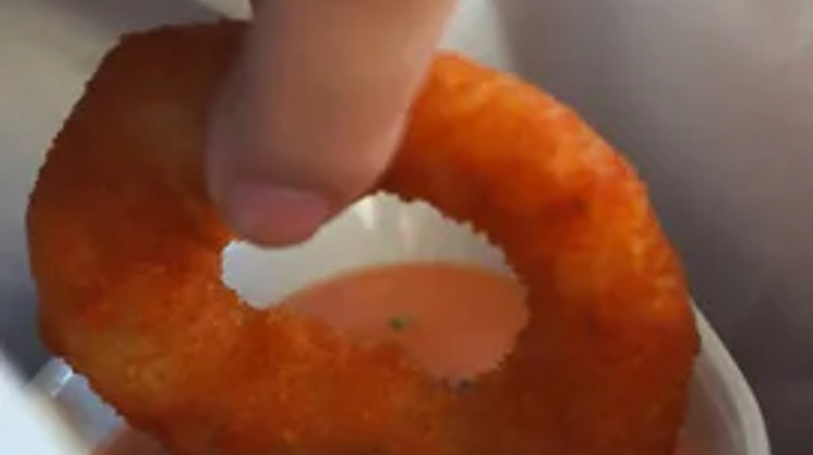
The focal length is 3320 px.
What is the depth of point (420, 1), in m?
0.266
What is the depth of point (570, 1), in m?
0.376
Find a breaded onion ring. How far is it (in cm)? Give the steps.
Pixel: (317, 375)
Edge pixels: (28, 230), (691, 357)
Apparent size = √((691 − 28)² + (357 − 230)²) = 675 px
True size ≈ 6.3 cm
Depth = focal length × true size ÷ apparent size = 3320 × 6.3 ÷ 675 = 31.0 cm
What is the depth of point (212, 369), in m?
0.312
